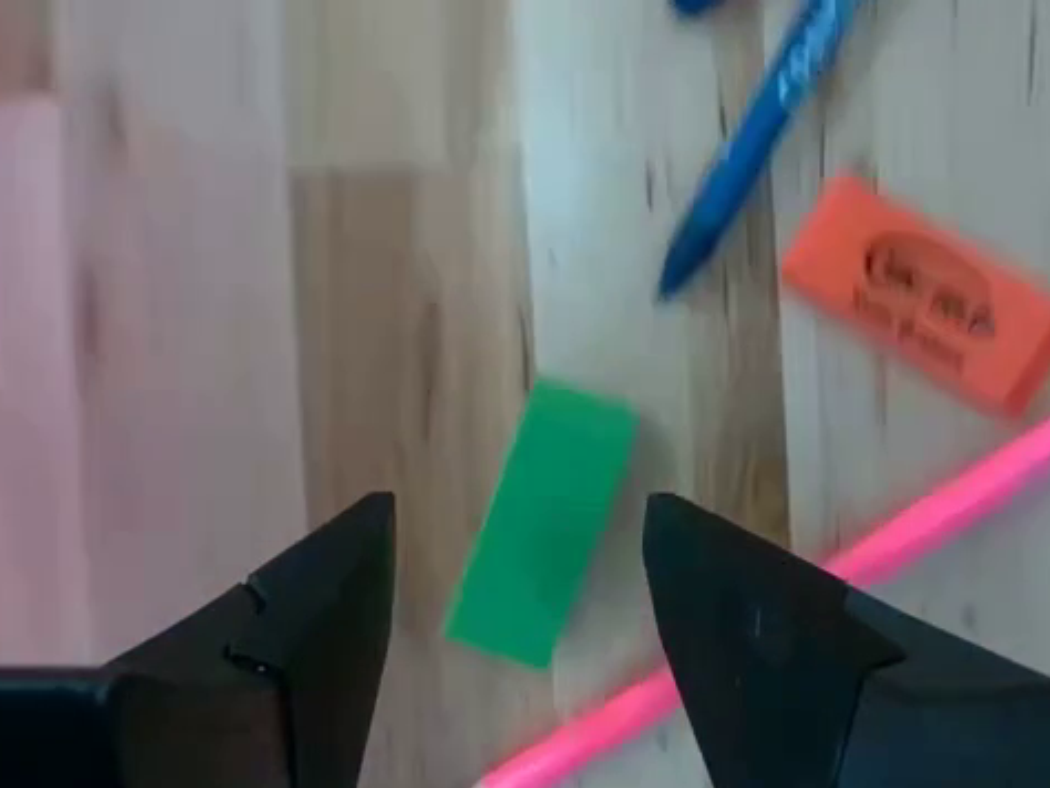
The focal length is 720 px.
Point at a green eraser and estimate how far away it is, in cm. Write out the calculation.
Pixel: (559, 485)
Edge pixels: (494, 655), (593, 394)
Apparent size = sqrt((593 - 494)**2 + (655 - 394)**2) = 279 px
True size ~ 4.9 cm
Depth = focal length * true size / apparent size = 720 * 4.9 / 279 = 12.6 cm
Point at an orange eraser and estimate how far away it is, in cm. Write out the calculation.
Pixel: (884, 268)
Edge pixels: (809, 219), (1049, 370)
Apparent size = sqrt((1049 - 809)**2 + (370 - 219)**2) = 284 px
True size ~ 4.9 cm
Depth = focal length * true size / apparent size = 720 * 4.9 / 284 = 12.4 cm
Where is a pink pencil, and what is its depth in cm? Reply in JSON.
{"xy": [933, 521], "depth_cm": 12.1}
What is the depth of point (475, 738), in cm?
13.1
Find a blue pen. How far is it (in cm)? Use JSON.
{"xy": [696, 235], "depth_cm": 12.5}
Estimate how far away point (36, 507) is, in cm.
13.7
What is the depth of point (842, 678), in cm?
6.2
